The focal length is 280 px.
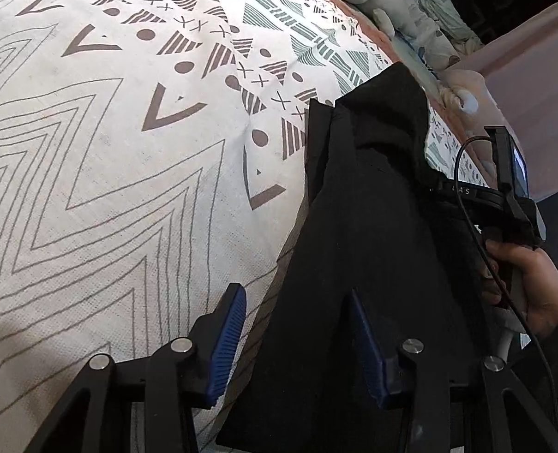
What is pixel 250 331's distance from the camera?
120 mm

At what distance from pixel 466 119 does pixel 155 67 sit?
104.1 centimetres

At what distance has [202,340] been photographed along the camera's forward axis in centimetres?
7.8

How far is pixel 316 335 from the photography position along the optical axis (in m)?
0.115

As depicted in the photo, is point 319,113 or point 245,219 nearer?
point 245,219

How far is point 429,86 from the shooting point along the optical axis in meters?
0.856

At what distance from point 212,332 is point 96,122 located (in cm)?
11.3

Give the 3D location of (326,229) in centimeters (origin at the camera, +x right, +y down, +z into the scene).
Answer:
(2.5, 0.2, 14.9)

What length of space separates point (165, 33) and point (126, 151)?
0.411 ft

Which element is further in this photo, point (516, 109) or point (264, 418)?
point (516, 109)

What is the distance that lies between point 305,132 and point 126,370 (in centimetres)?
20.3

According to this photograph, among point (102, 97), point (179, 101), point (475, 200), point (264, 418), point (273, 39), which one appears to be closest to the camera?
point (264, 418)

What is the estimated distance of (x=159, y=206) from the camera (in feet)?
0.378

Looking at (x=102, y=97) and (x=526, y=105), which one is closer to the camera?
(x=102, y=97)

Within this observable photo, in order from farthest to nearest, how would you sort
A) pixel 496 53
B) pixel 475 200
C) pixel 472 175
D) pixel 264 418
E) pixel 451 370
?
1. pixel 496 53
2. pixel 472 175
3. pixel 475 200
4. pixel 264 418
5. pixel 451 370

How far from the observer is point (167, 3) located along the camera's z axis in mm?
189

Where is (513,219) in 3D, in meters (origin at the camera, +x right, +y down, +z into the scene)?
(0.205, -0.005, 0.188)

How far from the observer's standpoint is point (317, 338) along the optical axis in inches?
4.52

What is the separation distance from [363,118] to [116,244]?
225 mm

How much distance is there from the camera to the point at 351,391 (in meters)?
0.112

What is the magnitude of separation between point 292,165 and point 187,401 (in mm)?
160

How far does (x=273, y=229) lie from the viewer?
0.155 meters

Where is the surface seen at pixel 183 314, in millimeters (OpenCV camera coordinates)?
(-37, 34, 103)
